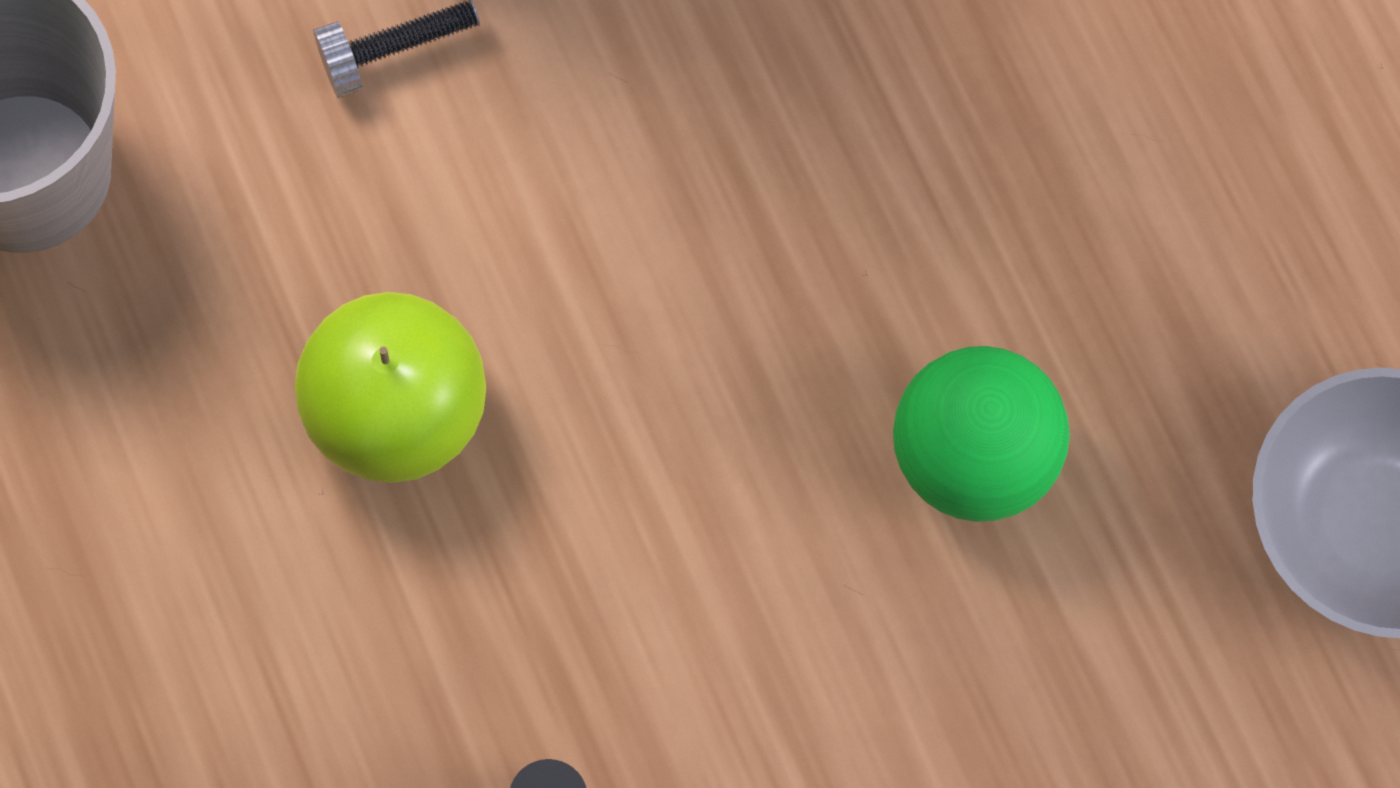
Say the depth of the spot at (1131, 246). around 1068 mm
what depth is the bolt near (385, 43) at around 1064 mm
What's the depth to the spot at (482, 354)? around 1049 mm
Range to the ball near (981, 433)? around 990 mm
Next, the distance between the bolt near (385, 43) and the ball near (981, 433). around 241 mm
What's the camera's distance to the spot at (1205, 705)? around 1022 mm
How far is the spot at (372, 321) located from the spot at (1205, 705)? around 289 mm
